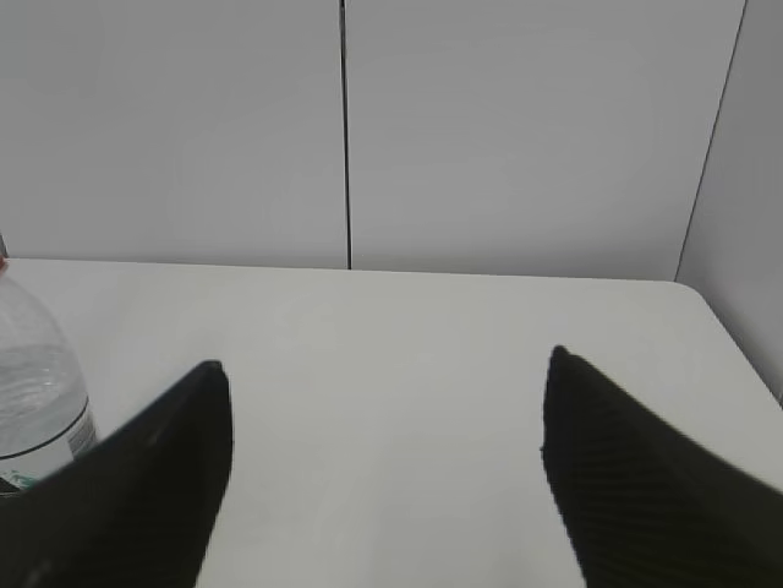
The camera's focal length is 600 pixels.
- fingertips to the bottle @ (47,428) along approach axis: 13.7 cm
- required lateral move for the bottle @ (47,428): left
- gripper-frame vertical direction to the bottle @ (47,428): down
